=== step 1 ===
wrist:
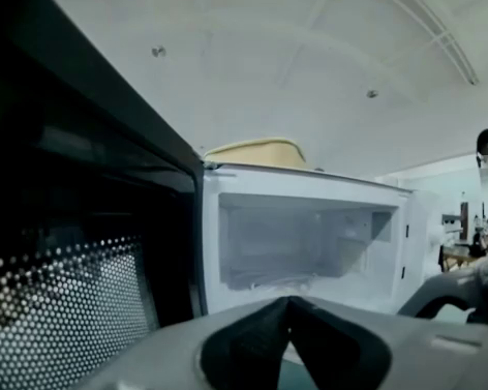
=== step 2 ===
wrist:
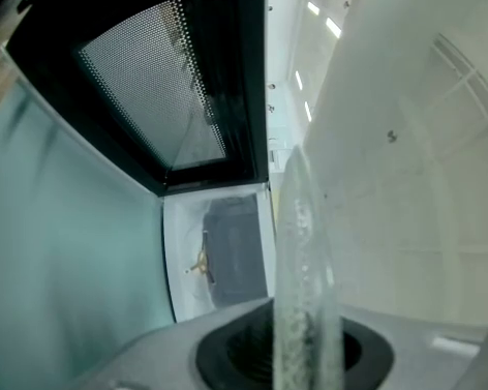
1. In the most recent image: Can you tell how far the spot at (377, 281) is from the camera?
around 2375 millimeters
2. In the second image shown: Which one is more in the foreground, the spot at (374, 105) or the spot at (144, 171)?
the spot at (144, 171)
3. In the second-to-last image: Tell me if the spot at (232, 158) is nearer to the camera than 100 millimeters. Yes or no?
no
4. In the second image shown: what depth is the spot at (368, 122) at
around 2389 millimeters
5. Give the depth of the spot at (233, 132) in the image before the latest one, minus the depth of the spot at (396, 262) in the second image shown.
2379 millimeters
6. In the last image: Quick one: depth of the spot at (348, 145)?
around 2998 millimeters
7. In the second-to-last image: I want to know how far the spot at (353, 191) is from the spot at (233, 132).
around 4526 millimeters
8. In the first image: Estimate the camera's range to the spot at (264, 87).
around 2931 millimeters
